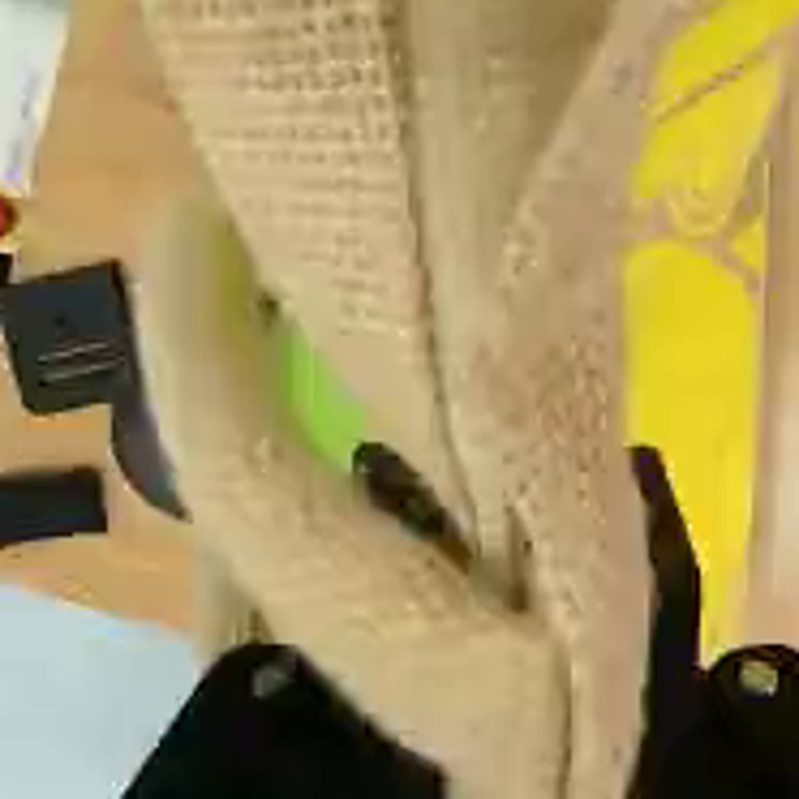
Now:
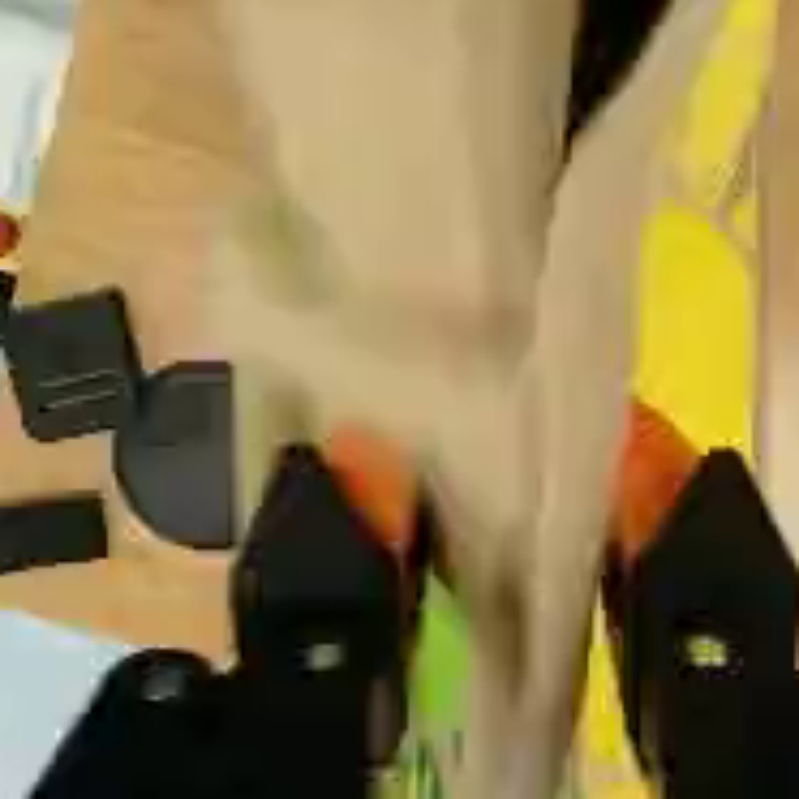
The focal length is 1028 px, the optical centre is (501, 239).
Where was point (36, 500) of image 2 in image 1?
[33, 474]
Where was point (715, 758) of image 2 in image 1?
on the gripper
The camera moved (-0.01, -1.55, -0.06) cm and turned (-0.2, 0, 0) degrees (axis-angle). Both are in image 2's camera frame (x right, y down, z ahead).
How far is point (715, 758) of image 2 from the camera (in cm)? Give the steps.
Match in image 1: it moves with the camera, so can't triangulate
Depth by eye ≈ 11.3 cm
